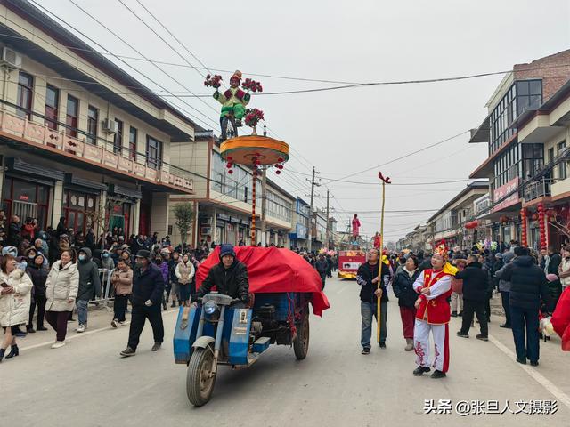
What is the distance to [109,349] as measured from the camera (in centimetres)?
749

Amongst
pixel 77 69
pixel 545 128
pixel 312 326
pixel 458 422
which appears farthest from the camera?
pixel 545 128

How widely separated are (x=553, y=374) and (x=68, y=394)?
651cm

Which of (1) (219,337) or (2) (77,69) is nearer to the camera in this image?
(1) (219,337)

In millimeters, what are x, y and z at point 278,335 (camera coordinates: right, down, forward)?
(-98, 1794, 6207)

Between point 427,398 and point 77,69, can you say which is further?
point 77,69

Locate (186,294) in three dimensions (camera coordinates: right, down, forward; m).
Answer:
(-3.05, 2.53, 13.15)

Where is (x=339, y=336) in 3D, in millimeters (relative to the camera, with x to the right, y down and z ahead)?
(1133, 2552, 8766)

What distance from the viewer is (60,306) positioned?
7383 mm

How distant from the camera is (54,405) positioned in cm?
466

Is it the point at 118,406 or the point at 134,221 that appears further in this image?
the point at 134,221

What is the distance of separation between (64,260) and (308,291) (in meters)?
4.58

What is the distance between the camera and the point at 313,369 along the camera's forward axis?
620 cm

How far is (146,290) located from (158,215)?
19684 millimetres

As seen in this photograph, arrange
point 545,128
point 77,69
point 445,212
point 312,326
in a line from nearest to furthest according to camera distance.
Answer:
point 312,326 → point 77,69 → point 545,128 → point 445,212

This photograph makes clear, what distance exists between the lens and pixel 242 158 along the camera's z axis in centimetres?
902

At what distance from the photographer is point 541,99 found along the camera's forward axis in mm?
24422

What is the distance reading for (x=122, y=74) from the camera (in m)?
19.5

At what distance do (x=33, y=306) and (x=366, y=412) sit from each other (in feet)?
24.5

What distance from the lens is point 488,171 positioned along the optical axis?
110ft

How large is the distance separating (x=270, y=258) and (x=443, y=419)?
9.85 ft

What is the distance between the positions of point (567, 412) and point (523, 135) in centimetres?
2109

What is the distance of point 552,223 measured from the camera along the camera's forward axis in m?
19.7
